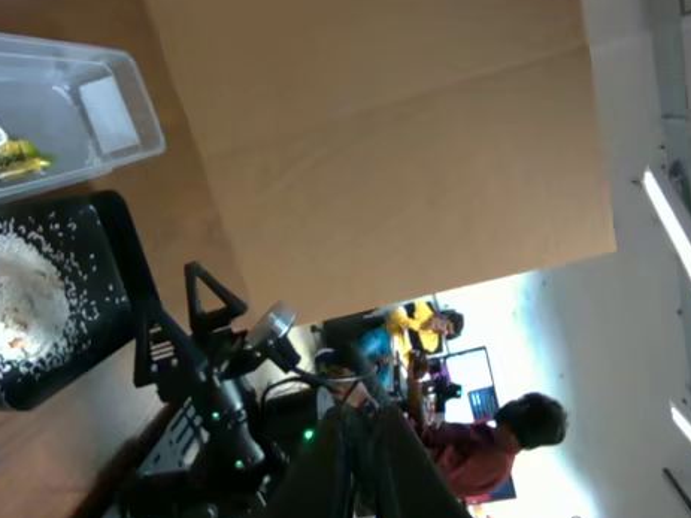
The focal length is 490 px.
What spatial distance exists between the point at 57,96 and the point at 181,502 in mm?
518

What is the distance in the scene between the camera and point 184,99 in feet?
3.133

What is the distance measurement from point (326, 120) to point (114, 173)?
0.408 m

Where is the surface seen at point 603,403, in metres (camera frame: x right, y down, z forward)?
(2.163, 1.211, 3.988)

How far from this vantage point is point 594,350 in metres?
3.828

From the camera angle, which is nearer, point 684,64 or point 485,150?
point 485,150

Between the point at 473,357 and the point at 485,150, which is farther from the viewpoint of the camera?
the point at 473,357

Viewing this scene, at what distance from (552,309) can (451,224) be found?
3.319 m

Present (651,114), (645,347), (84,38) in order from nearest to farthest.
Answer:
(84,38) → (651,114) → (645,347)

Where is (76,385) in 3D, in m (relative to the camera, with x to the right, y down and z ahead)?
(-0.304, 0.144, 0.551)

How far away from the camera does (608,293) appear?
3.596 meters

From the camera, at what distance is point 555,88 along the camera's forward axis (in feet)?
2.912

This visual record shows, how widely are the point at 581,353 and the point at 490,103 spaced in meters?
3.584

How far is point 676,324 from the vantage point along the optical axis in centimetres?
360.9

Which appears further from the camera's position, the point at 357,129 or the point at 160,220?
the point at 357,129

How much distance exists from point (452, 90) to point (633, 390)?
390.9cm

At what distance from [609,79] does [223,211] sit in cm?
294.1

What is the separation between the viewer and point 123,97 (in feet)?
2.100

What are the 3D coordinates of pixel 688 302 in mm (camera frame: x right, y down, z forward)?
(2475, 311, 3412)

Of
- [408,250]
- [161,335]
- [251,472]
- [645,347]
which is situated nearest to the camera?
[161,335]

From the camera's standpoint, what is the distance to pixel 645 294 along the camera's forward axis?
3.562 m

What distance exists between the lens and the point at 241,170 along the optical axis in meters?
0.990

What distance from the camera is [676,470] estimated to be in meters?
4.060
